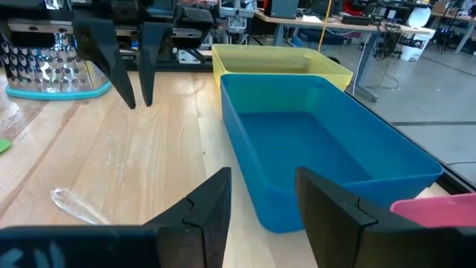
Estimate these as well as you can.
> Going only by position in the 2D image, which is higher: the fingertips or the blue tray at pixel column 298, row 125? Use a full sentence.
The blue tray at pixel column 298, row 125 is higher in the 2D image.
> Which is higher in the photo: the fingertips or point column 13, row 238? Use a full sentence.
The fingertips are higher in the photo.
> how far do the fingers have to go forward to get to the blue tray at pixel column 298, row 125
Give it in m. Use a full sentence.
Measured along the approach axis, the fingertips are short of the blue tray at pixel column 298, row 125 by 0.292 m.
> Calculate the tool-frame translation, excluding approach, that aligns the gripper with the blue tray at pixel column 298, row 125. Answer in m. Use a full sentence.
Aligning the claw with the blue tray at pixel column 298, row 125 in the gripper's own frame takes 0.088 m to the right and 0.071 m down.
